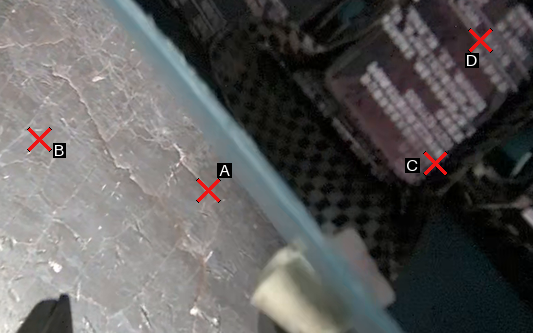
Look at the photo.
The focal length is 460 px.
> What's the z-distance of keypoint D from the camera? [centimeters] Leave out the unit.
11.5
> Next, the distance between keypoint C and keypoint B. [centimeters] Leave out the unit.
15.4
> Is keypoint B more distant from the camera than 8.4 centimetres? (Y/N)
Y
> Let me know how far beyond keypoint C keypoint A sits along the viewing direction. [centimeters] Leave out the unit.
7.8
